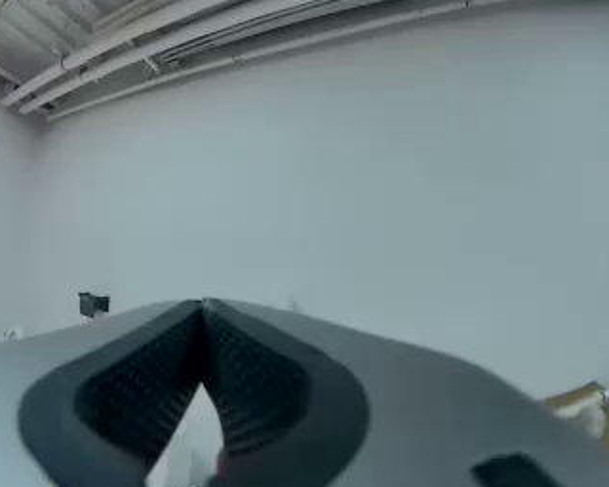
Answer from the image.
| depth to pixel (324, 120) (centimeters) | 131 |
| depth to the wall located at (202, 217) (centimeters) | 138 |
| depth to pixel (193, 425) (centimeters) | 129 |
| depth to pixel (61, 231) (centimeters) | 154 |
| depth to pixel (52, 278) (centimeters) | 152 |
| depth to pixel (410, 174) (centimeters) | 124 |
